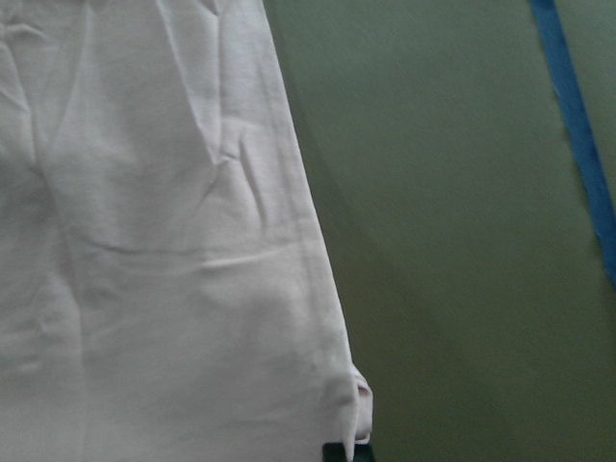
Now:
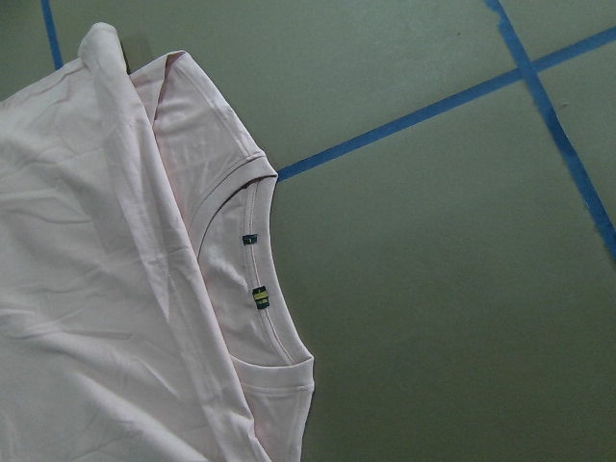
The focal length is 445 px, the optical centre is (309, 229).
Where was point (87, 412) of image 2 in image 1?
out of view
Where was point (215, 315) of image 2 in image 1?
out of view
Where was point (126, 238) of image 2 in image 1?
out of view
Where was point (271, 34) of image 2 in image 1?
out of view
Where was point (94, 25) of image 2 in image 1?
out of view
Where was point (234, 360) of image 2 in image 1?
out of view
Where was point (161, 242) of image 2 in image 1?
out of view
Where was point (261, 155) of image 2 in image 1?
out of view
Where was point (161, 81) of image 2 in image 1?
out of view
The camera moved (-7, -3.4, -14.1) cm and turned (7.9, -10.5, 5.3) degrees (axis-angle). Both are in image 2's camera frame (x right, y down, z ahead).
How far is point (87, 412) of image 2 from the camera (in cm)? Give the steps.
In image 1: out of view, so can't triangulate
Estimated depth ≈ 39.1 cm
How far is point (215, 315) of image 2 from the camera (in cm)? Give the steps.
In image 1: out of view, so can't triangulate
Estimated depth ≈ 37.6 cm
